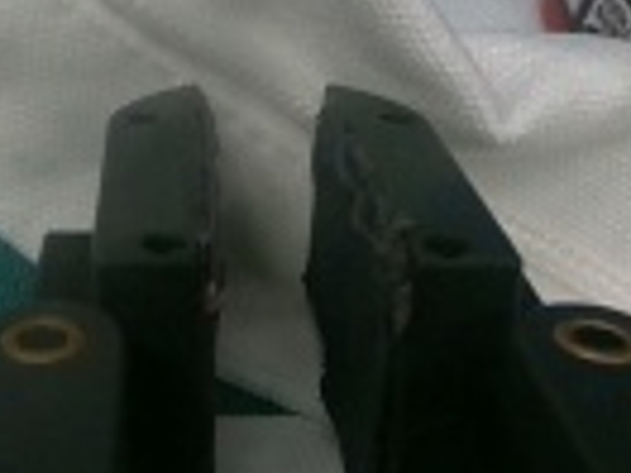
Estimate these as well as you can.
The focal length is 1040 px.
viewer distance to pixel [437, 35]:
9 centimetres
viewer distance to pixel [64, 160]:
9 centimetres
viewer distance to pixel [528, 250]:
10 centimetres
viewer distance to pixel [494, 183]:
10 centimetres
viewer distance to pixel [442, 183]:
8 centimetres
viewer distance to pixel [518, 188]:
10 centimetres
